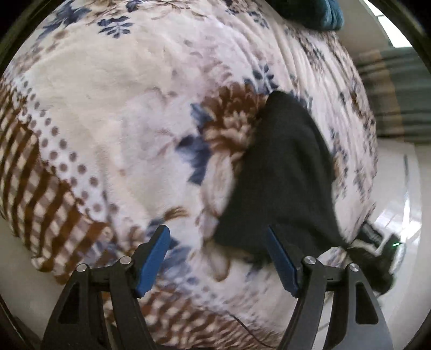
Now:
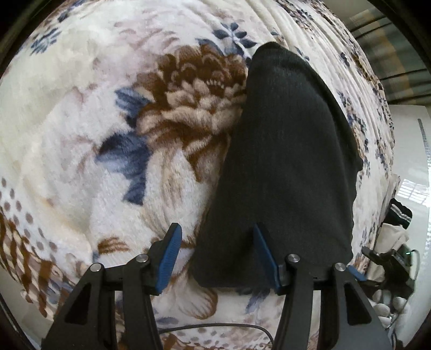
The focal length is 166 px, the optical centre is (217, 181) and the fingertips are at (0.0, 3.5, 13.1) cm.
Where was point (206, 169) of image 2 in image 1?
[239, 170]
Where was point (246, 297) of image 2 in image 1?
[248, 266]
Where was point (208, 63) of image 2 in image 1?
[248, 99]
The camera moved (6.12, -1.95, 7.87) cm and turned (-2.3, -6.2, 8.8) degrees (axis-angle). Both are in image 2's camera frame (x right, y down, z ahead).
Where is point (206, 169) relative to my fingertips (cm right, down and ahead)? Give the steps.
Match in image 1: (239, 170)
Lens distortion: small
Without the rotation = (239, 170) rotated by (2.3, 6.2, -8.8) degrees = (255, 158)
Disparity in x = 255 - 206 = 49 px
Pixels from centre = 255 - 217 = 38 px
Depth = (focal length * move right - pixels from centre * move ahead) / disparity = (166 * 6.12 - 38 * 7.87) / 49 = (1015.92 - 299.06) / 49 = 716.86 / 49 = 14.6 cm
Right of the camera = (x - centre x) * depth / focal length = (206 - 217) * 14.6 / 166 = -1.0 cm
Down from the camera = (y - centre y) * depth / focal length = (169 - 181) * 14.6 / 166 = -1.1 cm
Offset = (right, down, depth) - fingertips = (-1.0, -1.1, 14.6) - (0.0, 3.5, 13.1) = (-1.0, -4.6, 1.5) cm
Between the fingers? no
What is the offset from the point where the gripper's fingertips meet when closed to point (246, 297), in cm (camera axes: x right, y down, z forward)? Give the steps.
Match in image 1: (248, 266)
Lens distortion: too large to triangulate
Estimated depth ≈ 15.5 cm
Right of the camera ≈ 3.3 cm
Down from the camera ≈ 13.4 cm
Offset = (right, down, depth) - fingertips = (3.3, 13.4, 15.5) - (0.0, 3.5, 13.1) = (3.3, 9.9, 2.4) cm
Between the fingers? no
